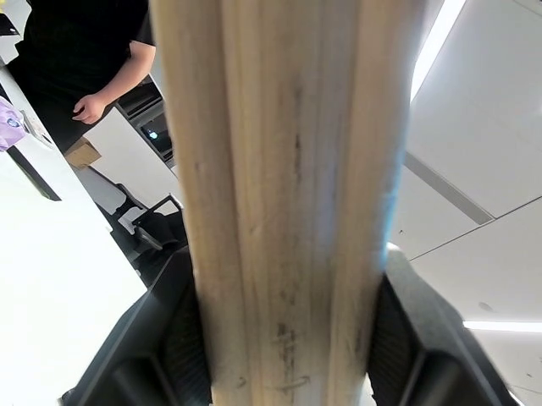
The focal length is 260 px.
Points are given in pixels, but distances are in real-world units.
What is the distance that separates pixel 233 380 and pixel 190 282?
31mm

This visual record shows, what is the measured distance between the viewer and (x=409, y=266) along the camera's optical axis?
0.070 meters

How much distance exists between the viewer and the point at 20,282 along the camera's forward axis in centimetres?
34.9

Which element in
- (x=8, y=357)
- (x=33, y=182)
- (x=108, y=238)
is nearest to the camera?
(x=8, y=357)

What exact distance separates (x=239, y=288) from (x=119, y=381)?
2.8cm

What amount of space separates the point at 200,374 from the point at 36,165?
86.4 cm

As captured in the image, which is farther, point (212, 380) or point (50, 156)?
point (50, 156)

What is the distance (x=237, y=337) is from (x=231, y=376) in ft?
0.046

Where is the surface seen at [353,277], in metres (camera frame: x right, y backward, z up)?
(0.018, -0.062, -0.014)

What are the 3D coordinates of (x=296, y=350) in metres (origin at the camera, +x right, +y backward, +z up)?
(0.004, -0.069, -0.035)

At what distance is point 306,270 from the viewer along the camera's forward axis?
6.1 cm

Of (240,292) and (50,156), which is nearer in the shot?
(240,292)

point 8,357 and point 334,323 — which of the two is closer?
point 334,323

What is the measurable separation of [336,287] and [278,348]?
0.077 feet

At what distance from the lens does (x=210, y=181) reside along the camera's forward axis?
5.5 centimetres

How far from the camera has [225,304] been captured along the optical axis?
0.064 meters

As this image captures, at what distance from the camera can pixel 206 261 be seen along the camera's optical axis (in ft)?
0.199

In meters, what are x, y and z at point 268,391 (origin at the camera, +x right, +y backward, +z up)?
(-0.004, -0.073, -0.049)

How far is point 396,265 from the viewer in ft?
0.231

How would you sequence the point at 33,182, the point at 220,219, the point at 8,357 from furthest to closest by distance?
the point at 33,182, the point at 8,357, the point at 220,219

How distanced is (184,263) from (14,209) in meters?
0.584

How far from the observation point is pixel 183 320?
0.198 ft

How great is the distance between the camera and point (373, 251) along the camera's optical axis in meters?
0.061
